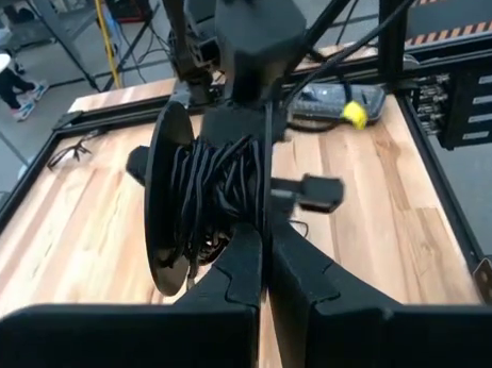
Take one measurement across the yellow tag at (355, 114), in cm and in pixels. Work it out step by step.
Real size ≈ 4.2 cm
Edges: (346, 105), (365, 123)
Size in pixels = √((365 - 346)² + (123 - 105)²) = 26 px
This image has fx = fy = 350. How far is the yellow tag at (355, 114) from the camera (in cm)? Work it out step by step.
Distance = focal length · real size / size in pixels = 350 · 4.2 / 26 = 56.5 cm
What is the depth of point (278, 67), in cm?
26.5
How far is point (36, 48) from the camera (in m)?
3.811
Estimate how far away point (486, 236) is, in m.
1.112
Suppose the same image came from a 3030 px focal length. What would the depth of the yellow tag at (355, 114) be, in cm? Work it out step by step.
Distance = focal length · real size / size in pixels = 3030 · 4.2 / 26 = 489.5 cm
